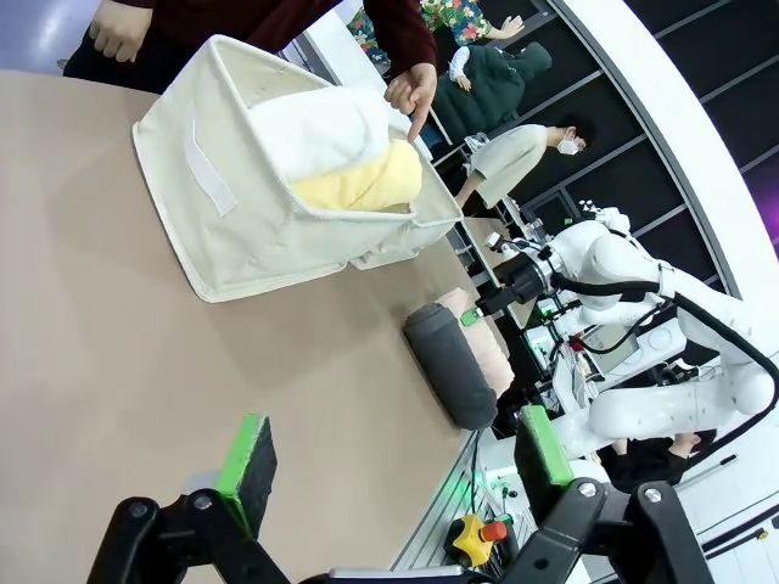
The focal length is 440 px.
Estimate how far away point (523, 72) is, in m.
2.35
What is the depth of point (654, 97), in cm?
316.8
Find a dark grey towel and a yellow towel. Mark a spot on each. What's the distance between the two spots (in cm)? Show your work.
Dark grey towel: pixel (440, 346), depth ≈ 64.0 cm
Yellow towel: pixel (387, 181), depth ≈ 50.6 cm
Difference in the image plane ≈ 22.0 cm
Depth difference = 64.0 - 50.6 = 13.4 cm
Total distance = √(difference in the image plane² + depth difference²) = √(22.0² + 13.4²) = 25.8 cm
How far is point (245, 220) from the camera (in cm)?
34.3
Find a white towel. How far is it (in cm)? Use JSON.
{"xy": [318, 133], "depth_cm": 39.4}
